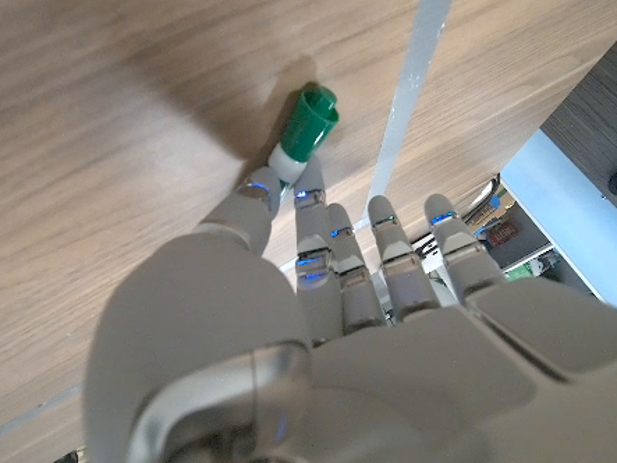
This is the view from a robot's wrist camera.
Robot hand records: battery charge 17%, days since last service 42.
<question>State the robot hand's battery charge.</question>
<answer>The robot hand's battery charge is 17%.</answer>
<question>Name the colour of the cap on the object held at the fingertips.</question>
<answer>Green.</answer>
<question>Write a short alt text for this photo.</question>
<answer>A grey robotic hand pinches a small object above a wood-grain tabletop.</answer>
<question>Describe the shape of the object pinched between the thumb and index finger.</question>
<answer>It is roughly cylindrical, with a narrower stub at the end of its cap.</answer>
<question>Tell me how far it is between the spot at pixel x=539, y=69 and the marker seen at x=304, y=126. Answer in a sentence.</question>
<answer>The straight-line distance between the spot at pixel x=539, y=69 and the marker seen at x=304, y=126 is 21.0 centimetres.</answer>
